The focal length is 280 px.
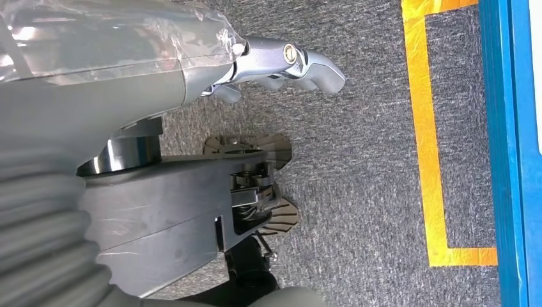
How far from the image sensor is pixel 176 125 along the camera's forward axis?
0.555 meters

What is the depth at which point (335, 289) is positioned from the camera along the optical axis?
54.1cm

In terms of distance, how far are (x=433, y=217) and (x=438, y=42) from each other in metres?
0.293

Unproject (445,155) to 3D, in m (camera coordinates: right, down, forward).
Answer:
(0.293, 0.000, 0.462)

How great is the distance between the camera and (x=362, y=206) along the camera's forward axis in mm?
504

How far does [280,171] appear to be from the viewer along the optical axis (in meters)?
0.524

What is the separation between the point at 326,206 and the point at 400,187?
0.441ft

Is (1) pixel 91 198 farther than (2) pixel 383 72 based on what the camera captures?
No

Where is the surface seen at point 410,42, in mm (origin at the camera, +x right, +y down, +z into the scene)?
(226, -184, 445)

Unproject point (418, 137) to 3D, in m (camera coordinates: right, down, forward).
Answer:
(0.250, -0.030, 0.466)

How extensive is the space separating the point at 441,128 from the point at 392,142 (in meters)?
0.081

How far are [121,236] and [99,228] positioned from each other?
0.041 ft

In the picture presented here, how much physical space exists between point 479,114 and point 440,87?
0.075 metres

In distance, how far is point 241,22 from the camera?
1.623 ft

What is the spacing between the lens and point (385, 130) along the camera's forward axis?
18.70 inches

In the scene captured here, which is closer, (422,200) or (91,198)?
(91,198)

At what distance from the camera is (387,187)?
49.0 centimetres

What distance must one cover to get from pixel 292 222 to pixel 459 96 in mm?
360

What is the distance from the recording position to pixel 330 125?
1.613ft

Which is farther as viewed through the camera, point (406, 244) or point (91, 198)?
point (406, 244)

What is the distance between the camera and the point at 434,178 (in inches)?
18.57
